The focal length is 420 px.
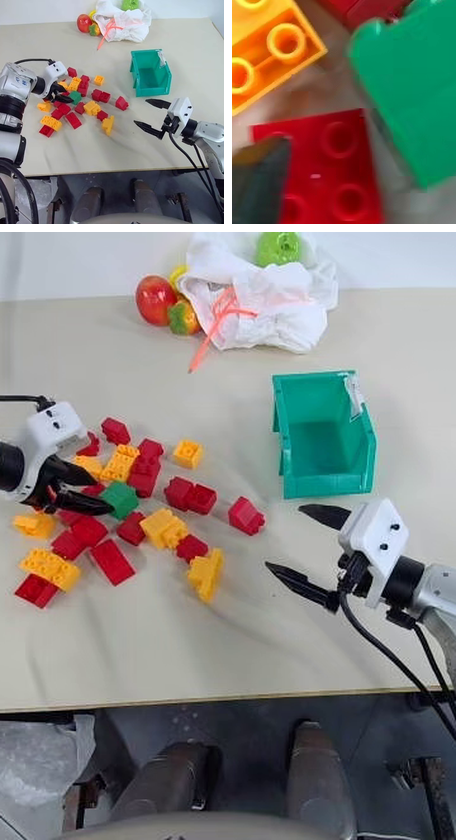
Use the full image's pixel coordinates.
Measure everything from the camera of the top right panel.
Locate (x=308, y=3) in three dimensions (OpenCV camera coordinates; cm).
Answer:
(-1.0, -3.3, 12.8)

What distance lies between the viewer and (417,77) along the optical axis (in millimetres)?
92

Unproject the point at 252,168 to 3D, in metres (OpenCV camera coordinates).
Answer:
(-0.018, 0.011, 0.083)

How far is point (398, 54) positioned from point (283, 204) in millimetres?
45

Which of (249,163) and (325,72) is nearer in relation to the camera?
(249,163)

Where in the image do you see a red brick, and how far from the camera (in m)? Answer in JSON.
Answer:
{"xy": [319, 173], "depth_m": 0.107}

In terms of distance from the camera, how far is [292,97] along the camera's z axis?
0.125 m

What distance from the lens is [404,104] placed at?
0.302ft

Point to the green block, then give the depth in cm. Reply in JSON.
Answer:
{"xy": [443, 88], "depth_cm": 9.2}

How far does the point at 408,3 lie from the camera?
0.368ft

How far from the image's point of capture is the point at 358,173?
106 mm

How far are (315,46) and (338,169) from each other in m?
0.032

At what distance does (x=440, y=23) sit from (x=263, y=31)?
0.147 ft

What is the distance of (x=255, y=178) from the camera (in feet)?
0.260

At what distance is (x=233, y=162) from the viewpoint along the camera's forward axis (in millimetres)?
87

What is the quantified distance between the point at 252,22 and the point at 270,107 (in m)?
0.028

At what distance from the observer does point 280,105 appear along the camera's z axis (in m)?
0.125
